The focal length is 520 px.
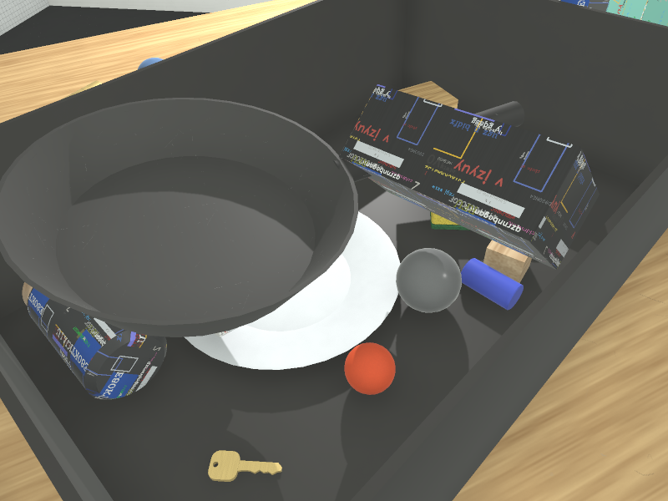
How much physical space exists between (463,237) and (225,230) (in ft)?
0.853

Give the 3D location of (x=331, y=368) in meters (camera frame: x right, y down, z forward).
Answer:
(-0.002, 0.098, 0.434)

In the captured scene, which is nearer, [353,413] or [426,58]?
[353,413]

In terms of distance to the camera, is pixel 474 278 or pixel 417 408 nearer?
pixel 417 408

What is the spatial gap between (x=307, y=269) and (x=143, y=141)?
18.7 cm

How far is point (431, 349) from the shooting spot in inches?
17.47

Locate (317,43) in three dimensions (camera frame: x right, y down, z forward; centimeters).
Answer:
(-1.9, -24.0, 60.6)

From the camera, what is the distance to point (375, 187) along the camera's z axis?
0.607 meters

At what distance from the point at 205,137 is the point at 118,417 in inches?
9.46

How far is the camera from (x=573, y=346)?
1.436 ft

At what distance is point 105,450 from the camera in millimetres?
390

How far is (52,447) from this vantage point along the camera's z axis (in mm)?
227

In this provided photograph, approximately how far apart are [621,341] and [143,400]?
1.315ft

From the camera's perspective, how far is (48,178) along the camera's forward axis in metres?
0.380

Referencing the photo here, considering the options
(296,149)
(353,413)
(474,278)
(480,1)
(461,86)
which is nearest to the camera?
(353,413)

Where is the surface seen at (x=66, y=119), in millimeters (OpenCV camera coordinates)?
(-226, -110, 442)

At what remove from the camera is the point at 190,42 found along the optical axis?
935 mm

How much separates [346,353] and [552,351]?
6.43 inches

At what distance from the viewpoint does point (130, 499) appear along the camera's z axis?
364mm

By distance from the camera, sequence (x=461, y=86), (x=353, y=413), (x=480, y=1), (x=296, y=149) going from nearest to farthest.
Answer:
(x=353, y=413)
(x=296, y=149)
(x=480, y=1)
(x=461, y=86)

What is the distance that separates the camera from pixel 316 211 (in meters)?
0.415

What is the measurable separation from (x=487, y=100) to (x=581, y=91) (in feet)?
0.402
